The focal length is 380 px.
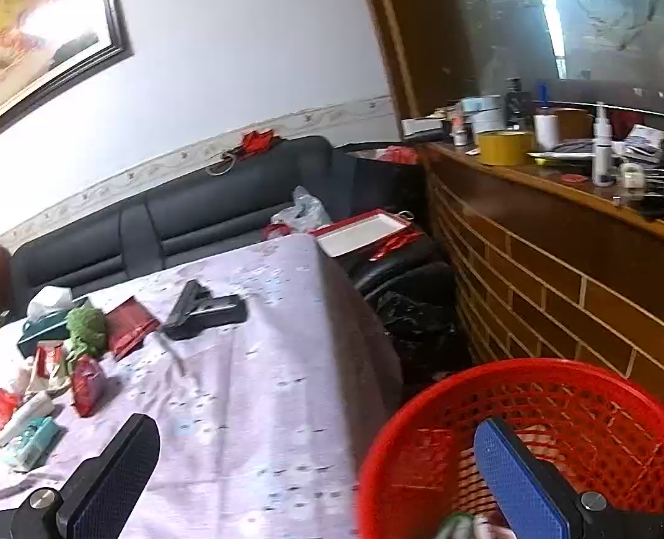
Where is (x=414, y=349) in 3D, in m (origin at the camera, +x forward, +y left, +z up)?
(0.943, -0.211, -0.201)

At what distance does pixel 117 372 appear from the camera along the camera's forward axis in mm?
420

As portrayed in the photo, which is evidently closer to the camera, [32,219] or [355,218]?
[355,218]

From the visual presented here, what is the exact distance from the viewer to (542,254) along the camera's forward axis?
53.0 centimetres

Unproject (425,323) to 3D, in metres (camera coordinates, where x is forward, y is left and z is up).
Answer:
(0.960, -0.244, -0.138)

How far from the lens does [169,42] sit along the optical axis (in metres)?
1.432

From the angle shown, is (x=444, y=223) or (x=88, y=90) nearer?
(x=444, y=223)

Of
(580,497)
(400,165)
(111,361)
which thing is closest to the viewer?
(580,497)

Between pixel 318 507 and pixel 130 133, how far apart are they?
6.117 feet

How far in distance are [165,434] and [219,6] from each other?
5.871 feet

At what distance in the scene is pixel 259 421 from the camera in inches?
11.77

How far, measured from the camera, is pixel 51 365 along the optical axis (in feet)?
1.388

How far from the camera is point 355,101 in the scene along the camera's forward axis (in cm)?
162.3

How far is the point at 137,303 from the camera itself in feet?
1.875

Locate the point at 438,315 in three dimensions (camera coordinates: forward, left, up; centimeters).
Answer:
(99.7, -28.8, -12.2)

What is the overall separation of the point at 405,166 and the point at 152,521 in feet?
3.991

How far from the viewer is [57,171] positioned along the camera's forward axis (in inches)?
62.28

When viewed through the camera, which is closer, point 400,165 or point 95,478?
point 95,478

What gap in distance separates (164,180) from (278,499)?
1.741m

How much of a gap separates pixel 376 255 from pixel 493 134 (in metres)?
0.556

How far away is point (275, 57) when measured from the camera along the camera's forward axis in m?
1.526

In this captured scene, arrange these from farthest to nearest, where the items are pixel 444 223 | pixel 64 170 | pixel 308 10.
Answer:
1. pixel 64 170
2. pixel 308 10
3. pixel 444 223

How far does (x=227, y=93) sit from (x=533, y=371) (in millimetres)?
1713
